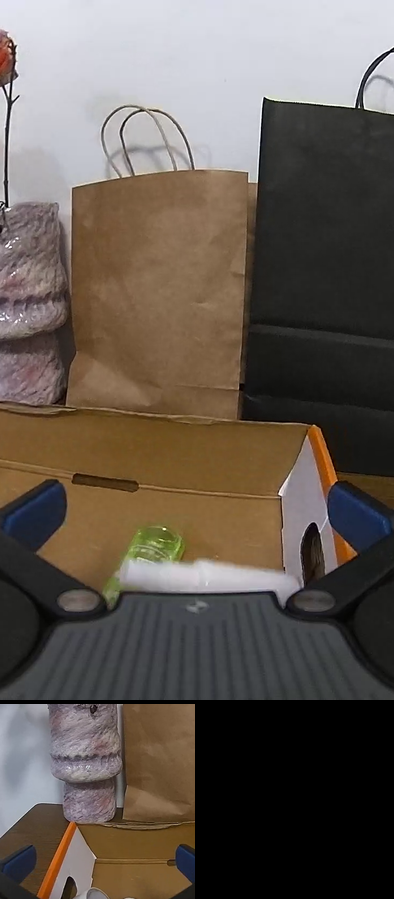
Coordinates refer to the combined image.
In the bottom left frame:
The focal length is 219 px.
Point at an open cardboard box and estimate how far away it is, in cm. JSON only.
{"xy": [184, 837], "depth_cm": 28.9}
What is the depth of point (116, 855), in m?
0.310
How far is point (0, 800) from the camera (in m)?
0.592
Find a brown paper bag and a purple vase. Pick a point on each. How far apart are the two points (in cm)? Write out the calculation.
Brown paper bag: pixel (175, 755), depth ≈ 37.6 cm
Purple vase: pixel (84, 761), depth ≈ 35.6 cm
Difference across the image ≈ 16.1 cm
Depth difference = 37.6 - 35.6 = 2.0 cm
Distance = √(difference across the image² + depth difference²) = √(16.1² + 2.0²) = 16.2 cm
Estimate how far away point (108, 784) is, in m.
0.408
